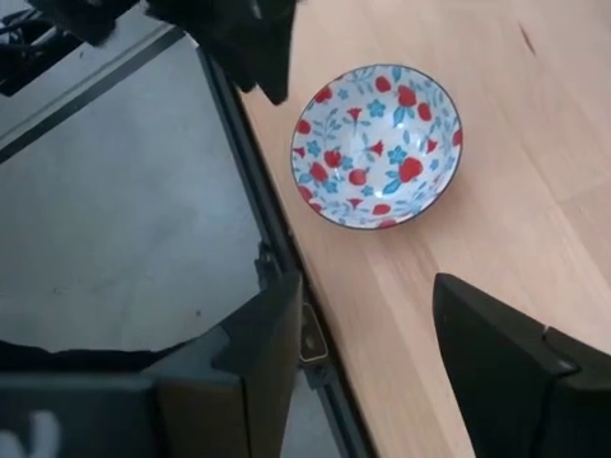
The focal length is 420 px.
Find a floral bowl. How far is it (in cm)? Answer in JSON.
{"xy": [377, 140], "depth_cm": 33.8}
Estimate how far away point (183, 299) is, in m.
1.451
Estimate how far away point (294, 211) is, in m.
0.367
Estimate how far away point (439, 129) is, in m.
0.301
